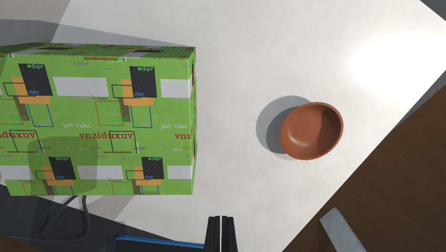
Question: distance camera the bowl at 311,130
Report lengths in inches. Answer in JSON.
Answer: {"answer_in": 11.8}

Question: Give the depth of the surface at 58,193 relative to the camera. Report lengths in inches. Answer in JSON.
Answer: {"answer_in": 8.6}

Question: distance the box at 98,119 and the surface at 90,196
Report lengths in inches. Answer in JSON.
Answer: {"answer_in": 7.8}

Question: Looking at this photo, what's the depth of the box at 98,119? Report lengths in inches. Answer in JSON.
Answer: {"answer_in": 7.5}

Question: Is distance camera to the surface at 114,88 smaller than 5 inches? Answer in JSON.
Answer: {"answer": false}

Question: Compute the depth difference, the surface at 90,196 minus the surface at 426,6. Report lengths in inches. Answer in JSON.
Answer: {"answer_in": 3.2}

